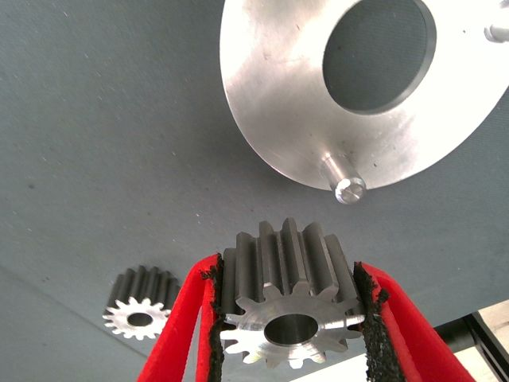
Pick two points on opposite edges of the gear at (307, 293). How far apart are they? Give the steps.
True size ≈ 3.6 cm
Endpoints: (223, 293), (357, 293)
Size in the image = 357 - 223 = 134 px
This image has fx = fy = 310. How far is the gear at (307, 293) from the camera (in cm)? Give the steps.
Distance = focal length · true size / size in the image = 310 · 3.6 / 134 = 8.3 cm
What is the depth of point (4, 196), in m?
0.15
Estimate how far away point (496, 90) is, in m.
0.14
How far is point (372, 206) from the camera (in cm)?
18.4
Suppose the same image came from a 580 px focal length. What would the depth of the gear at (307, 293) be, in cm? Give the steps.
Distance = focal length · true size / size in the image = 580 · 3.6 / 134 = 15.6 cm
